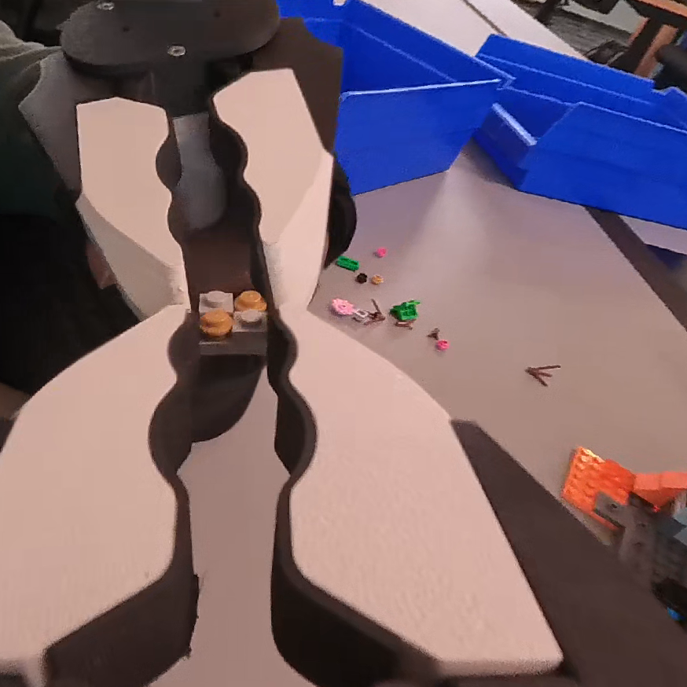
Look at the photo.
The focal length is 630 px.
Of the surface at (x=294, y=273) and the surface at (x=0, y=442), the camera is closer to the surface at (x=0, y=442).
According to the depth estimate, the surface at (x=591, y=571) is 78 millimetres from the camera.
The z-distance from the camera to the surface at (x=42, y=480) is 78 millimetres.
